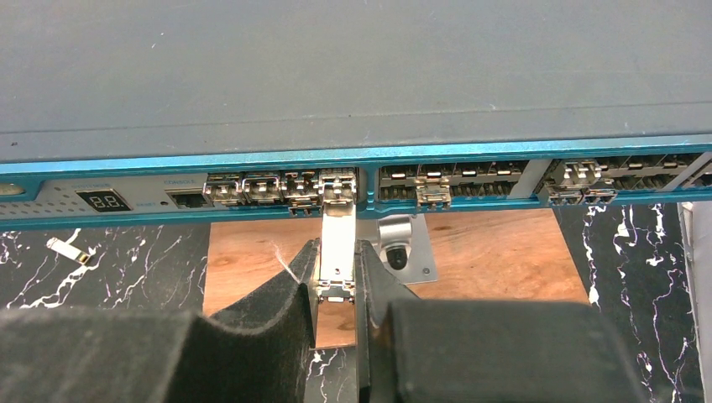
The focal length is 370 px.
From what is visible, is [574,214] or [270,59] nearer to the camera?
[270,59]

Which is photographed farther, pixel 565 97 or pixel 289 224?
pixel 289 224

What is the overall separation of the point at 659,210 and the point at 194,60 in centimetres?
58.2

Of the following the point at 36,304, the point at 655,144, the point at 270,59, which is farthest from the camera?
the point at 36,304

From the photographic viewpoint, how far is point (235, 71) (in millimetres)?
158

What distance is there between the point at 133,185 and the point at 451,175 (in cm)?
12.5

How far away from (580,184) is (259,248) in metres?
0.372

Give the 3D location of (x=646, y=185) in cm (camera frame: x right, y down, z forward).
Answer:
(13.1, -0.9, 16.3)

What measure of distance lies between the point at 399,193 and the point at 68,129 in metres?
0.134

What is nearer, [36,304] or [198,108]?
[198,108]

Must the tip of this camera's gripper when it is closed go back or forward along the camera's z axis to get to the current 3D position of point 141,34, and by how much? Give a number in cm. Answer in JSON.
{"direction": "forward", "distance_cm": 2.7}

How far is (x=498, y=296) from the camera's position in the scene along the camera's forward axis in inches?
16.44

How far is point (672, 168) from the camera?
0.489 ft

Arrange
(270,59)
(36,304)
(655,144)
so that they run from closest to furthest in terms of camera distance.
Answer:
1. (655,144)
2. (270,59)
3. (36,304)

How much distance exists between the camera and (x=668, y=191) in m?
0.164

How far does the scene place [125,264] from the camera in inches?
17.67

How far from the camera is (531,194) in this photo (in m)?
0.161

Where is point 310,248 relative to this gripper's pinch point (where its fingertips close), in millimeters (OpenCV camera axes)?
(-9, -2, -19)

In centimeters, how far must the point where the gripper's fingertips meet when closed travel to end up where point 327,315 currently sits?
28.1

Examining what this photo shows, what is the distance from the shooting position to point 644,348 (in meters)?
0.402

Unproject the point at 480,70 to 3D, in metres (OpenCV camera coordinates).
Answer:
(0.053, -0.058, 0.155)

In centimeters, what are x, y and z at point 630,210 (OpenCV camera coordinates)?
(36.9, 0.7, 48.4)

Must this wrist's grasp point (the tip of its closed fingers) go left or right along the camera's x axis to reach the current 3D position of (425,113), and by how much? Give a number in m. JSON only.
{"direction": "right", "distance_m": 0.035}

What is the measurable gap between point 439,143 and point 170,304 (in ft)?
1.341

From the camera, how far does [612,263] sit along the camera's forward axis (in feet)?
1.473

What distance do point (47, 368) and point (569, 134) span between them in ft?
0.505

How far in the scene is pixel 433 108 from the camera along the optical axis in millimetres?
143
